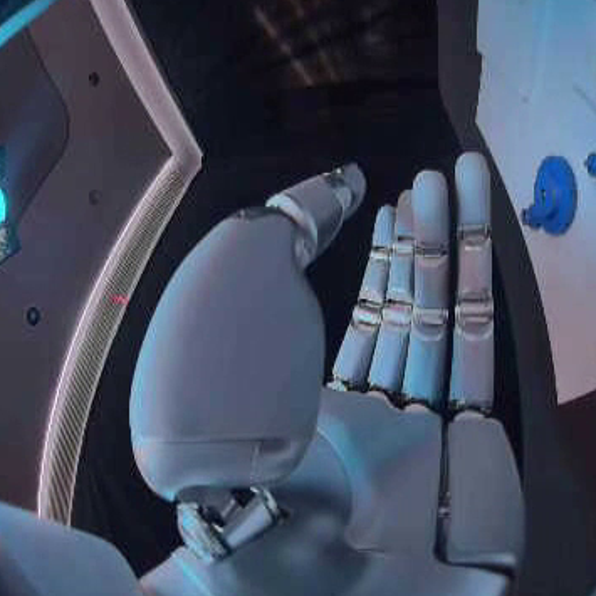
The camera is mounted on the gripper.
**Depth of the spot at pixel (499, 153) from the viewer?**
Around 213mm.

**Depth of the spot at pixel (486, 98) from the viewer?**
Around 211mm.

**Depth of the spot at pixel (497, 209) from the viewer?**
Around 253mm.

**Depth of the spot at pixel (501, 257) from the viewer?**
Around 258mm.

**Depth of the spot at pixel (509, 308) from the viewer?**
Around 238mm.

